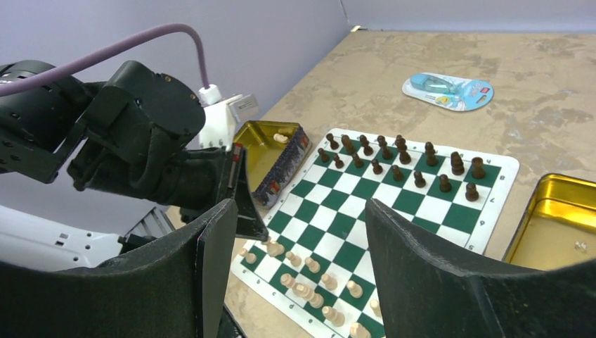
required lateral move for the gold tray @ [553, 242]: right
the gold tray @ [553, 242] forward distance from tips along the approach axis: 66 millimeters
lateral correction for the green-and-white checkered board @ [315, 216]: right 22 millimeters
